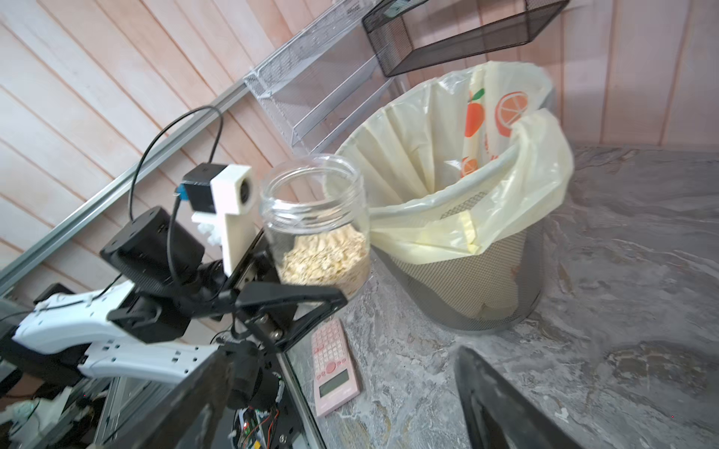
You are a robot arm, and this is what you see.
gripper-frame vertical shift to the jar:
Up 0.005 m.
